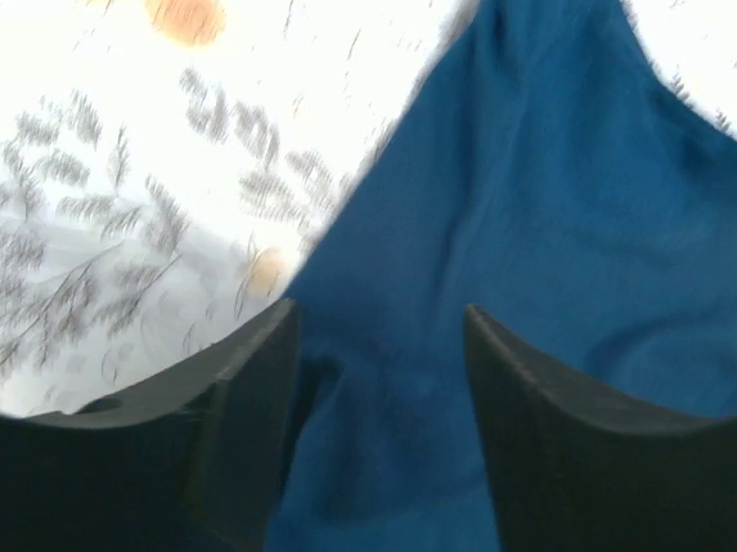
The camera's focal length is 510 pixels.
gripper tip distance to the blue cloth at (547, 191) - 126 millimetres
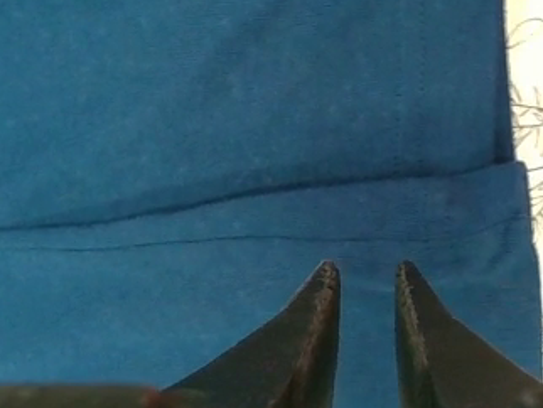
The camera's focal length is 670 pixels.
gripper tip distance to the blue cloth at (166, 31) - 87 millimetres
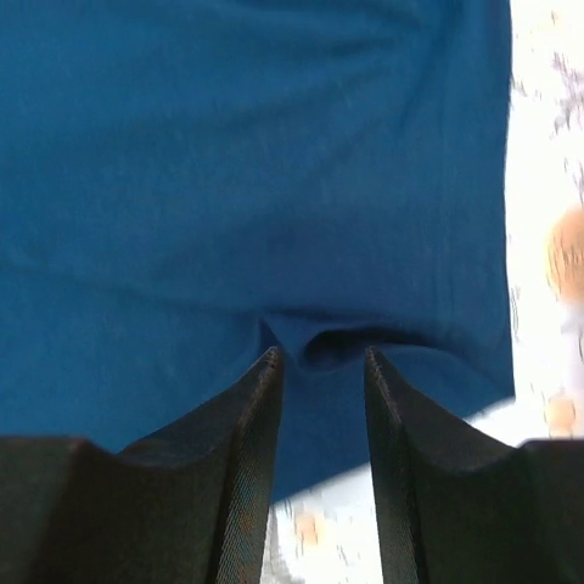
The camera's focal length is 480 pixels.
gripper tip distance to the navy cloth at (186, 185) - 92 millimetres
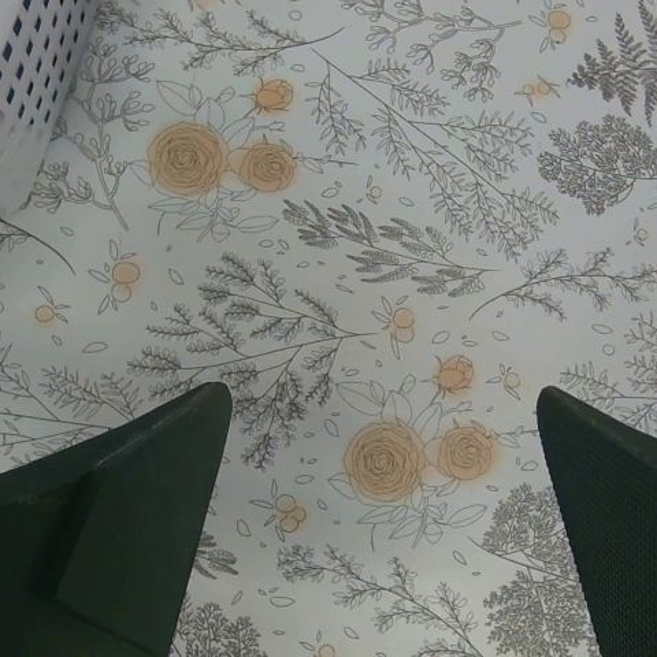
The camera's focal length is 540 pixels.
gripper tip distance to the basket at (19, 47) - 197 millimetres
